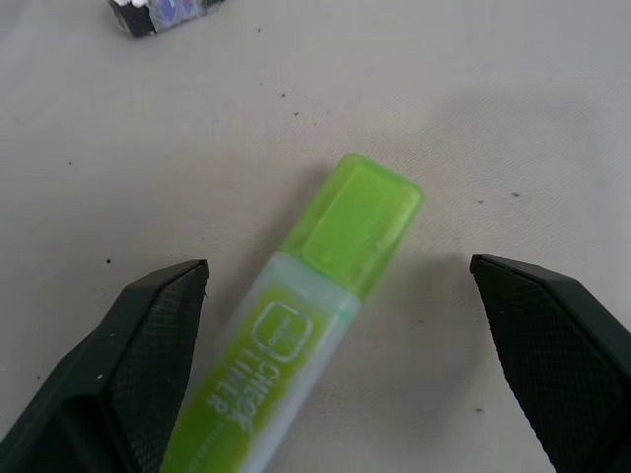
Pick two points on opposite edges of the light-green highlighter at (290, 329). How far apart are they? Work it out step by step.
True span ~ 2.3 cm
Opposite edges: (242, 301), (331, 354)
Span in the image = sqrt((331 - 242)**2 + (354 - 301)**2) = 104 px
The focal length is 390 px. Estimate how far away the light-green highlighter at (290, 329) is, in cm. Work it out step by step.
Depth = focal length * true span / span in the image = 390 * 2.3 / 104 = 8.6 cm
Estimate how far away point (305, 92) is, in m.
0.12
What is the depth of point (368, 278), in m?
0.09
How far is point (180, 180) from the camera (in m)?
0.12
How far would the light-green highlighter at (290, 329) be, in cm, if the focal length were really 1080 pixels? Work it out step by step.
Depth = focal length * true span / span in the image = 1080 * 2.3 / 104 = 23.9 cm
